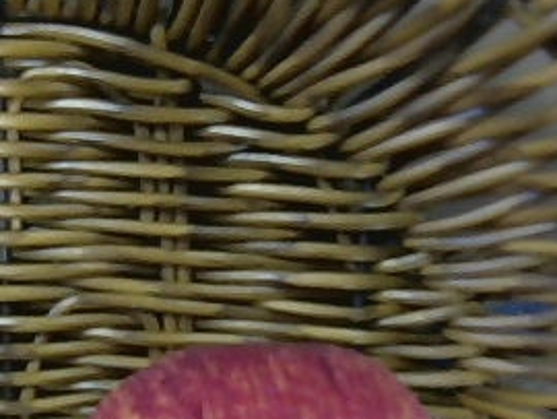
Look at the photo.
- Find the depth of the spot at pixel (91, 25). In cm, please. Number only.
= 17.2
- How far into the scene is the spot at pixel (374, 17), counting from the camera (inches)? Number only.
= 6.5
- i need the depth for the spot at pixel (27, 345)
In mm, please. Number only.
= 176
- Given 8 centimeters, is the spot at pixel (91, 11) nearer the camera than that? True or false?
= false
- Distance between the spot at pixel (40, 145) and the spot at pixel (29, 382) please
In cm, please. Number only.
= 4.5
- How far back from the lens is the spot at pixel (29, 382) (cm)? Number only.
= 17.6
